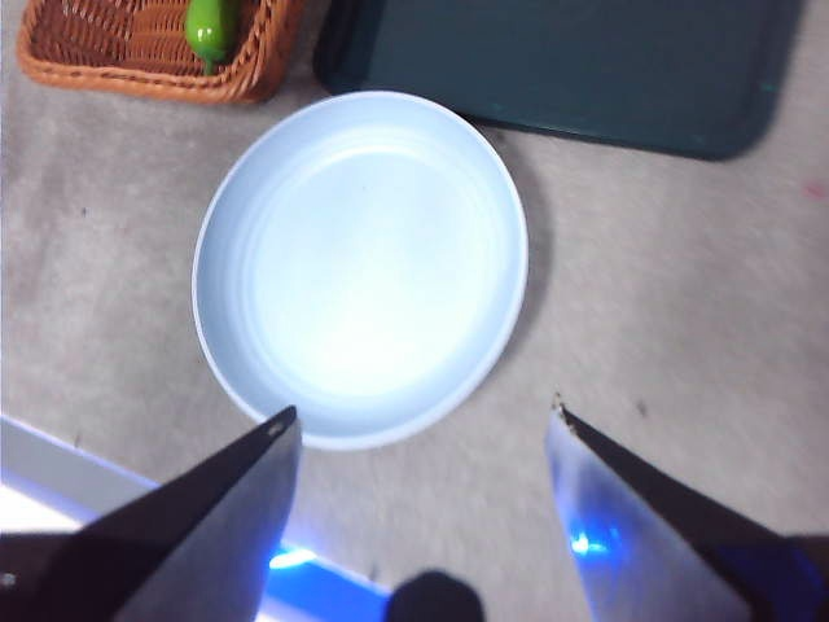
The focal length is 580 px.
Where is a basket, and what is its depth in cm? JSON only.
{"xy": [124, 46], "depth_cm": 42.6}
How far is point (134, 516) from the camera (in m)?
0.083
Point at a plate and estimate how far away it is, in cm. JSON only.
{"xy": [360, 259], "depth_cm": 34.7}
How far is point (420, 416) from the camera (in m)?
0.304
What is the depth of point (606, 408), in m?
0.290
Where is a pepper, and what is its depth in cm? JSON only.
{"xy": [211, 20], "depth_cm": 36.5}
